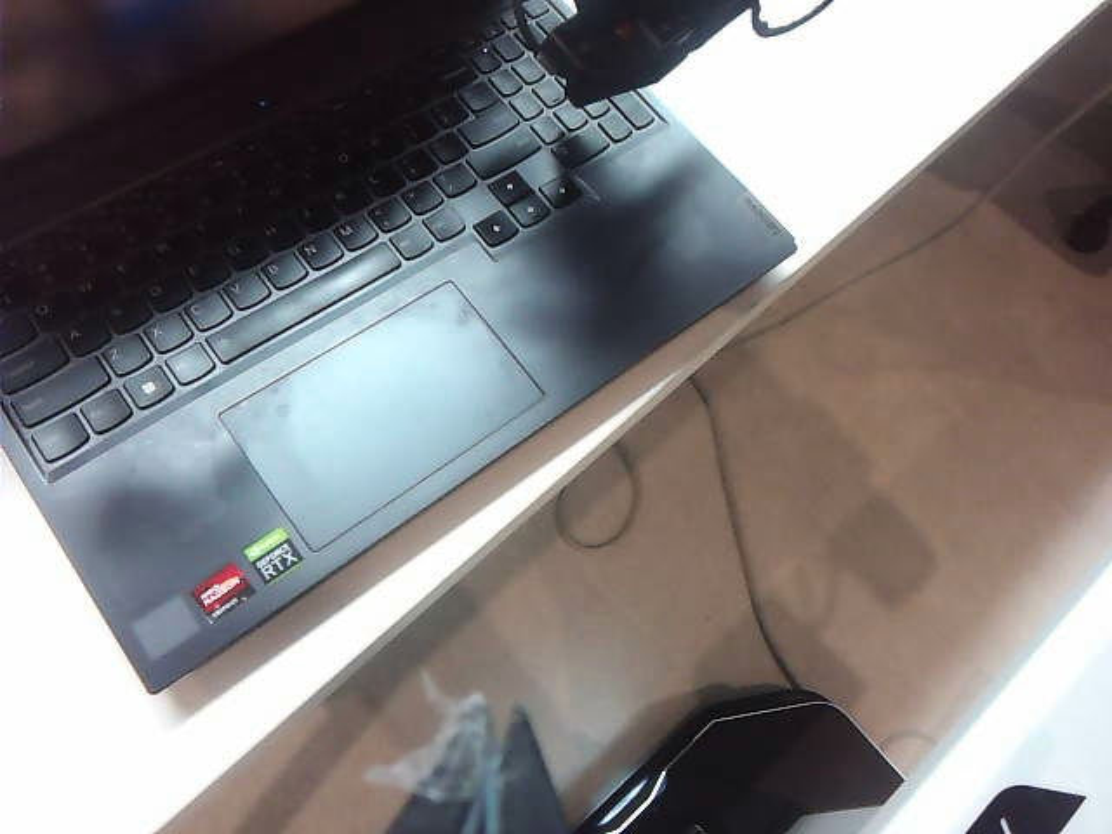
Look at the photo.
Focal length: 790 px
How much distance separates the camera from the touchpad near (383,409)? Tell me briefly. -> Estimated at 350 mm.
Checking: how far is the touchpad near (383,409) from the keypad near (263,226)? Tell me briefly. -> About 112 mm apart.
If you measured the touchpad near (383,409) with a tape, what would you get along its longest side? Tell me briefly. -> close to 117 mm
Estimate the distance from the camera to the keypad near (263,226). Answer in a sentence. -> It's about 379 mm away.
